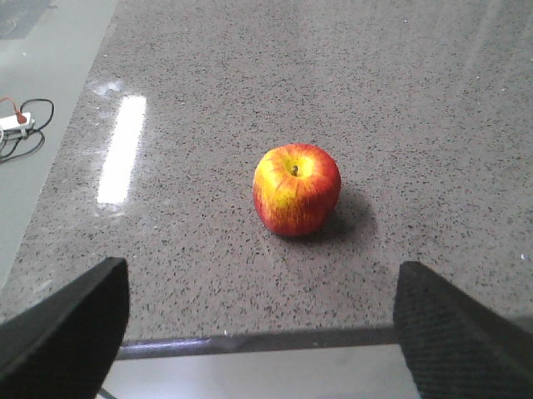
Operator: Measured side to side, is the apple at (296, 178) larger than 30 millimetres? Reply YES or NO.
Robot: YES
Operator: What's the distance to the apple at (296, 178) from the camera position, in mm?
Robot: Depth: 308 millimetres.
